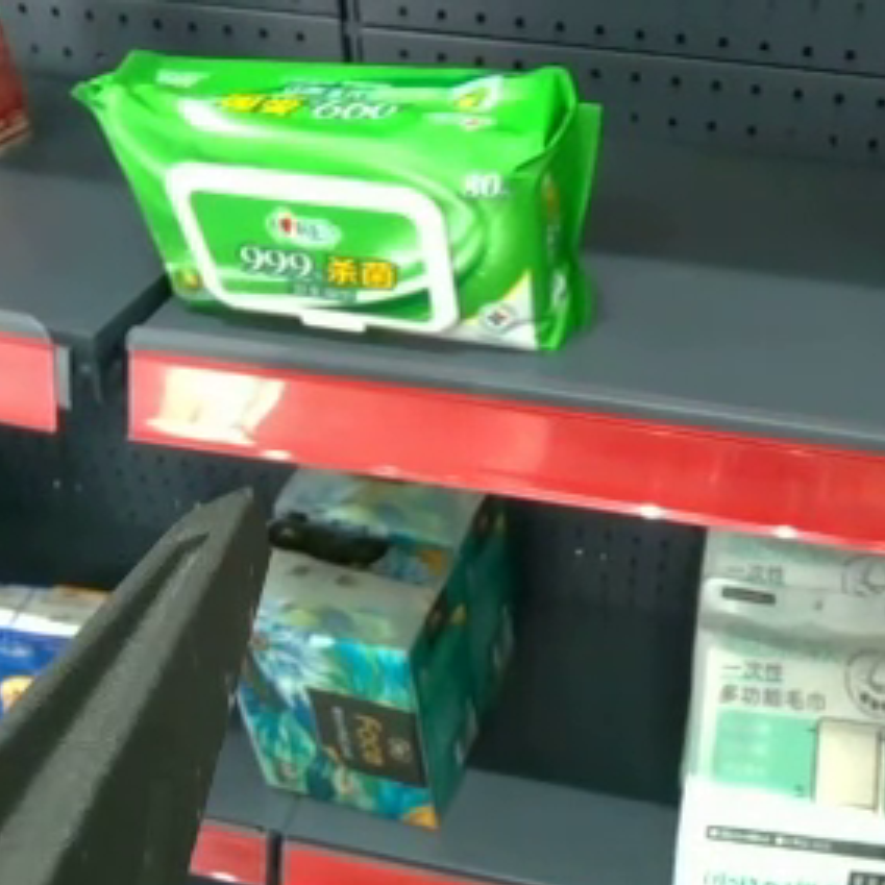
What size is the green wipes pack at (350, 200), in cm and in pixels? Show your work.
True size ~ 17.7 cm
Endpoints: (131, 191), (584, 211)
Size in the image = sqrt((584 - 131)**2 + (211 - 191)**2) = 453 px
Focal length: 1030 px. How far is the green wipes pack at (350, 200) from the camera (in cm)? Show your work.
Depth = focal length * true size / size in the image = 1030 * 17.7 / 453 = 40.2 cm
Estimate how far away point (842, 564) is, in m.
0.730
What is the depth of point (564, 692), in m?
0.778
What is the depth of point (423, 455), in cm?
41.8
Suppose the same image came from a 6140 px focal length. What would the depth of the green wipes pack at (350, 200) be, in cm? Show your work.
Depth = focal length * true size / size in the image = 6140 * 17.7 / 453 = 239.9 cm
